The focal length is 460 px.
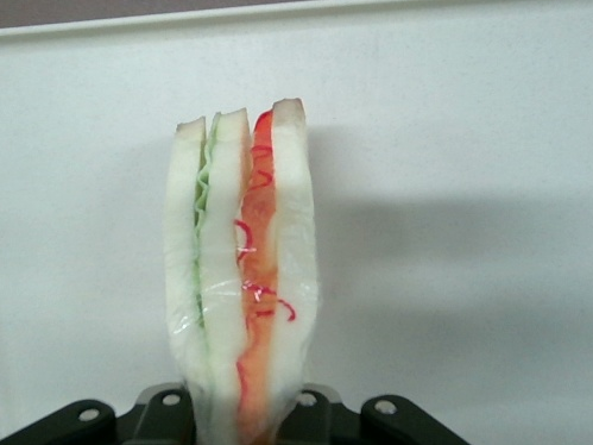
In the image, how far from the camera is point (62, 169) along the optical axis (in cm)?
23.2

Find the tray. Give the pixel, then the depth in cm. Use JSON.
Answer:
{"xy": [490, 221], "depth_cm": 22.8}

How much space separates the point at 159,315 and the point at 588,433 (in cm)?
23.5

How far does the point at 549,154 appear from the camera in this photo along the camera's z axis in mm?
221

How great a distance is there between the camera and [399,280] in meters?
0.236

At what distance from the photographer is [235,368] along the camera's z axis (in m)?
0.113

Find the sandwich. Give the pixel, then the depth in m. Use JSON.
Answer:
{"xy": [243, 281], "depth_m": 0.123}

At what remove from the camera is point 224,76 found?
22.0 centimetres

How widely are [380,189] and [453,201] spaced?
0.036 metres

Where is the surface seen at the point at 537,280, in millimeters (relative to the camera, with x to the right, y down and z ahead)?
(120, 29, 233)

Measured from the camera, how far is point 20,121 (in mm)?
228

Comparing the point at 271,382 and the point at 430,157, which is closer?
the point at 271,382

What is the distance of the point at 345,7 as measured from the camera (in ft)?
0.690

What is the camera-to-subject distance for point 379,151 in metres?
0.224

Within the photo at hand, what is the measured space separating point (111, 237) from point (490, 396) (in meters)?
0.216

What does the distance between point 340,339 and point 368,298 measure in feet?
0.090

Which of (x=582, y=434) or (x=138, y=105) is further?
(x=582, y=434)

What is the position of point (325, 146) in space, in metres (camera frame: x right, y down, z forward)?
(0.014, -0.037, 0.225)

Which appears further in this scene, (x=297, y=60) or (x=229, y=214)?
(x=297, y=60)
